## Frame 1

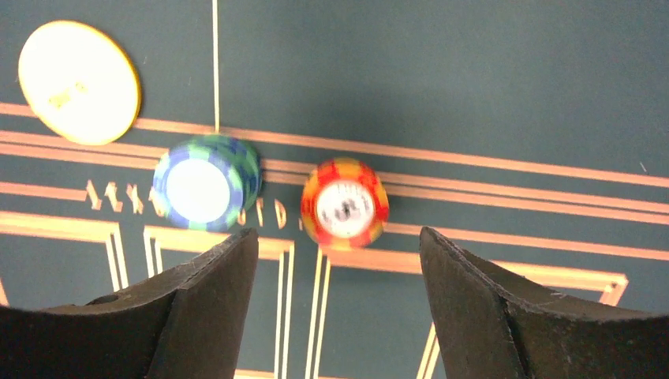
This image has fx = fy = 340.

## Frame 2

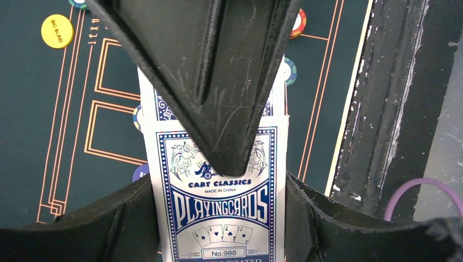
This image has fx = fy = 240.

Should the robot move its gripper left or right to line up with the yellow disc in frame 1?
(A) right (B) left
(B) left
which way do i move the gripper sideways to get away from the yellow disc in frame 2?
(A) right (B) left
(A) right
